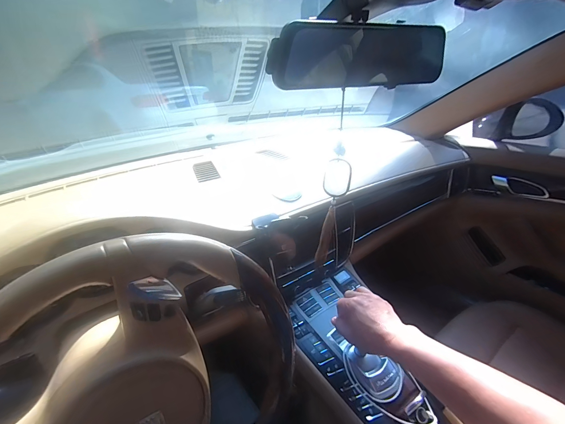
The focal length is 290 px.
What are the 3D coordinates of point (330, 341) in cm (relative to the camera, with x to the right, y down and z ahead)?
(9.8, 26.6, 59.9)

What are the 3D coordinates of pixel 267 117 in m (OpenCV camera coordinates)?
(-0.050, -0.313, 0.963)

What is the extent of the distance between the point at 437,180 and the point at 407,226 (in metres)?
0.242

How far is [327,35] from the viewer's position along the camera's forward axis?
1.123 ft

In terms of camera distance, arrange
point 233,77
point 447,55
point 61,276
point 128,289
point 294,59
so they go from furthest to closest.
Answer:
point 447,55 > point 233,77 > point 294,59 > point 128,289 > point 61,276

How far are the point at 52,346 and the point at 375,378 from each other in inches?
21.46

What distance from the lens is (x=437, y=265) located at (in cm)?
116.3

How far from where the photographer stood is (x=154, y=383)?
0.292m

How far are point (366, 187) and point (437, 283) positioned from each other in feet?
1.597

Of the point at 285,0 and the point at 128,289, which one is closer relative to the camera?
the point at 128,289

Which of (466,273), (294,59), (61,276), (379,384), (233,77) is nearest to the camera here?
(61,276)

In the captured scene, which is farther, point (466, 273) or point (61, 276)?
point (466, 273)

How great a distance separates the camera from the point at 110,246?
0.871 feet

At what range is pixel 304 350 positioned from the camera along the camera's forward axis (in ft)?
1.849

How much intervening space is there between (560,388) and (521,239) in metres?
0.415

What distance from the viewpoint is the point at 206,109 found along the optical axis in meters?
0.830

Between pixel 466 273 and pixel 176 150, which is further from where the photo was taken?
pixel 466 273

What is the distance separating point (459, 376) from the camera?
366 mm

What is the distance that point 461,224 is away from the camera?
106.2 cm

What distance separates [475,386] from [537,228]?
2.462 feet

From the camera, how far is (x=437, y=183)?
1.014m

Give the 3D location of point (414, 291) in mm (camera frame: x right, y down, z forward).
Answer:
(536, 324, 1190)

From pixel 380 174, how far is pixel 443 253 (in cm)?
40.7
